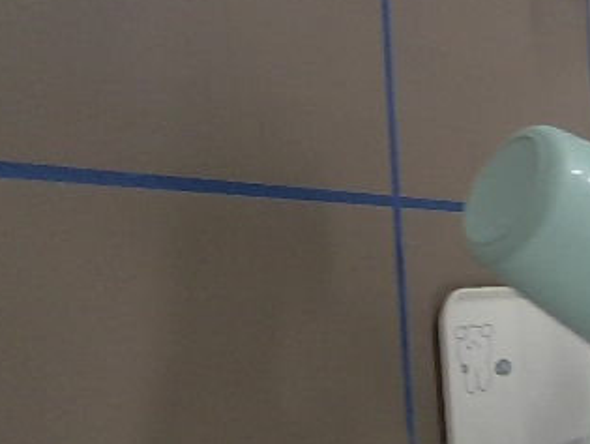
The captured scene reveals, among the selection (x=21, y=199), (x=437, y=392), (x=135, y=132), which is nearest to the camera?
(x=21, y=199)

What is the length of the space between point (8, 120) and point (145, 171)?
9.7cm

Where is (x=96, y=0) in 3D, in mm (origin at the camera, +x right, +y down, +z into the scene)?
(-132, -148, 594)

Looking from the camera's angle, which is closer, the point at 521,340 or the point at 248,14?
the point at 248,14

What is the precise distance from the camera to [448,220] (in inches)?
32.69

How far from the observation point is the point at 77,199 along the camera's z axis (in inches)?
22.60

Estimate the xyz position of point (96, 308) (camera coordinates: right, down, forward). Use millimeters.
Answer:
(-124, 54, 577)

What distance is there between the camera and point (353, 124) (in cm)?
75.4

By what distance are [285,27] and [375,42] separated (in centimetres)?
11.0

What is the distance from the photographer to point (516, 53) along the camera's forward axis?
94.6cm

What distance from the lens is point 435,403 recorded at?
79.1cm

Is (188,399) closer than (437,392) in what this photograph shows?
Yes

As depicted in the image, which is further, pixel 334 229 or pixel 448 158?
pixel 448 158

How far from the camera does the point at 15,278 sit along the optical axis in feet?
1.78

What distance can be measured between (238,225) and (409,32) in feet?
0.94

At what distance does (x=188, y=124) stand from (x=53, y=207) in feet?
0.39

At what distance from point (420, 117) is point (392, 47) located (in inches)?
2.81

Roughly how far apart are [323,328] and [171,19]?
0.27 metres

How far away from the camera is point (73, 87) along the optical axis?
0.58m

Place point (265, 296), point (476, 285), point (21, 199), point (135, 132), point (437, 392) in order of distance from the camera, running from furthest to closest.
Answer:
point (476, 285) → point (437, 392) → point (265, 296) → point (135, 132) → point (21, 199)

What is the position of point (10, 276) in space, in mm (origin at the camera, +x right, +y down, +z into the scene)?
(-166, 31, 542)

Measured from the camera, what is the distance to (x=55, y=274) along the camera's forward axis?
561mm

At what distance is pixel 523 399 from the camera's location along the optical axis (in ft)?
2.89
